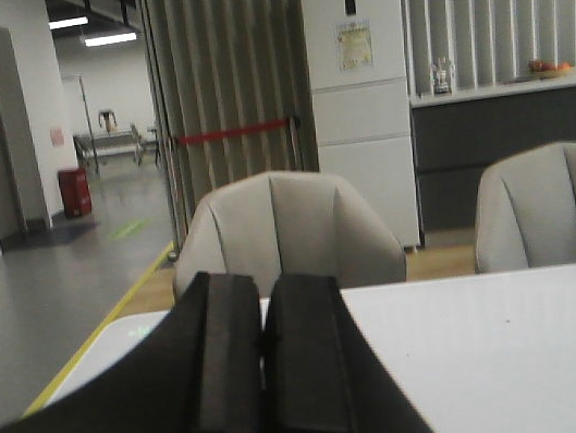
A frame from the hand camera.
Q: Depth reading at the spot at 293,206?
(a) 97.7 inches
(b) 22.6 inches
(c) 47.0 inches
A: (c) 47.0 inches
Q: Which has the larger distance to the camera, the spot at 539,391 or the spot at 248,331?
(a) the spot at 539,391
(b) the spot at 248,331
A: (a) the spot at 539,391
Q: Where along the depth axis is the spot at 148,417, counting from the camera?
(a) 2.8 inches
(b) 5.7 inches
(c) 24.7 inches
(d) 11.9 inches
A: (a) 2.8 inches
